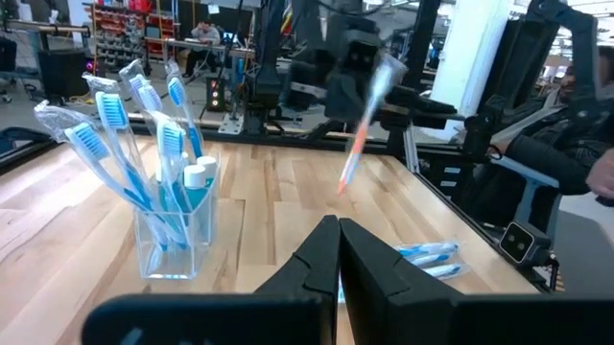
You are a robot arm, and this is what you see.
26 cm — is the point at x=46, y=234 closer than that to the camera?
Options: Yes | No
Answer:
No
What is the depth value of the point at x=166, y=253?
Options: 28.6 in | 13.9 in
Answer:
13.9 in
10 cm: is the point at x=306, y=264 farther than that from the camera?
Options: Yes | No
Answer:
No
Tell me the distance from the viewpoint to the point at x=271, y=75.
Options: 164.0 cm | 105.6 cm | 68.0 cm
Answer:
68.0 cm
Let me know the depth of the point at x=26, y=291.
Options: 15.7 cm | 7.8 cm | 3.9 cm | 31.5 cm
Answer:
31.5 cm
